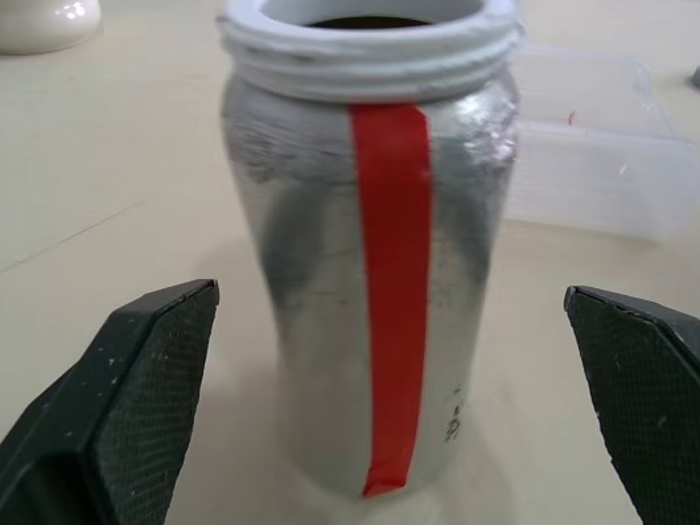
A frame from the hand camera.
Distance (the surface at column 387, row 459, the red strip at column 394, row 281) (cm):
5.2
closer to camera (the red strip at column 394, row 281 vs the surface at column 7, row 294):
red strip at column 394, row 281
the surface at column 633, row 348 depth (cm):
7.8
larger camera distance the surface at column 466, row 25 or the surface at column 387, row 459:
surface at column 387, row 459
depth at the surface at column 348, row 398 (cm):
10.2
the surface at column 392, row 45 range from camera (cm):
6.6
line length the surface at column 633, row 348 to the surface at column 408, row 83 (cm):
5.2
